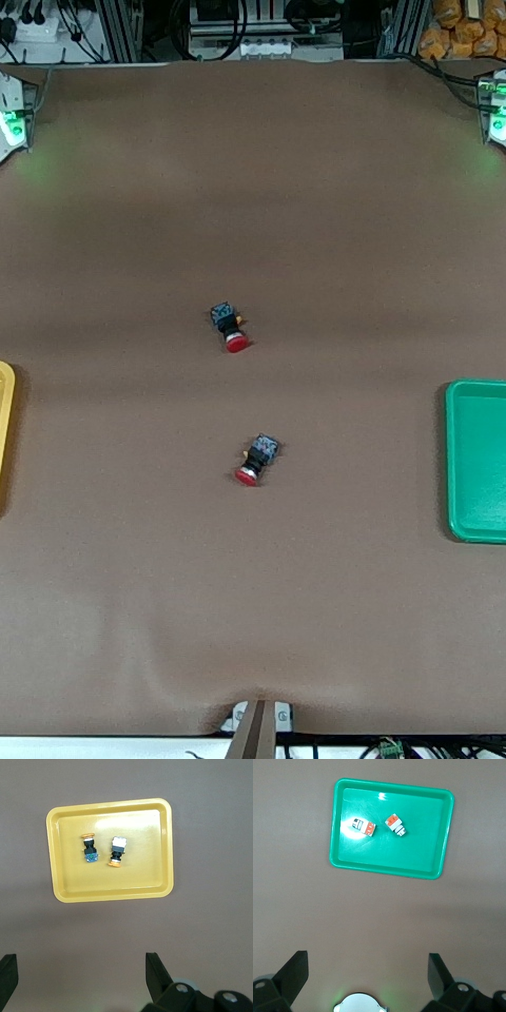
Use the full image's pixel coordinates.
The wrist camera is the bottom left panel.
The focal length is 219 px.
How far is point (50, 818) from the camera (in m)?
0.59
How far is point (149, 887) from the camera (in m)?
0.62
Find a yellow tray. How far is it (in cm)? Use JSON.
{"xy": [139, 877], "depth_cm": 62.2}
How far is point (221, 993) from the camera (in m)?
0.10
